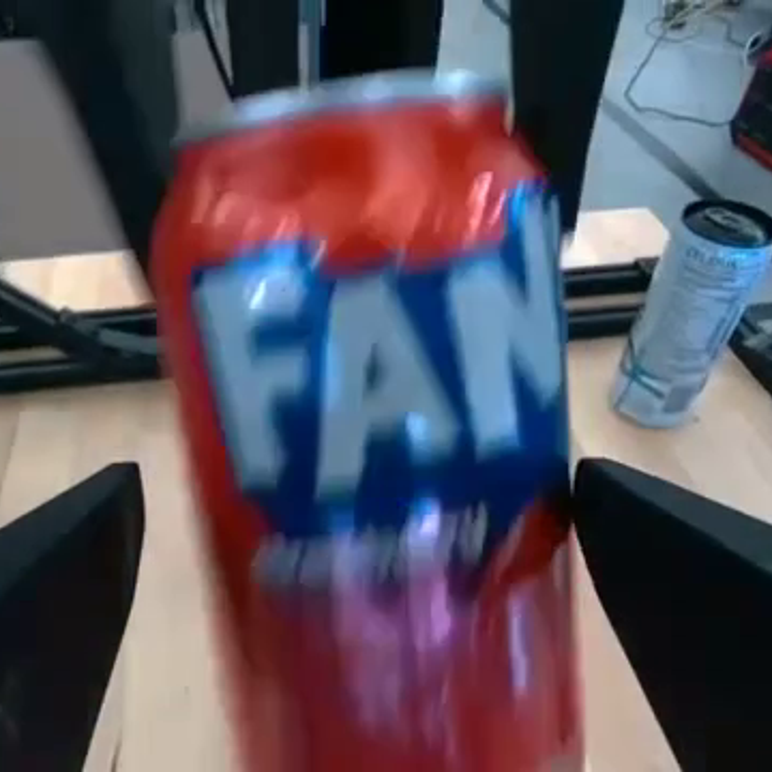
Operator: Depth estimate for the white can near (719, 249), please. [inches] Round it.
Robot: 16 inches
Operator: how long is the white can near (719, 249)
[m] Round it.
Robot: 0.16 meters
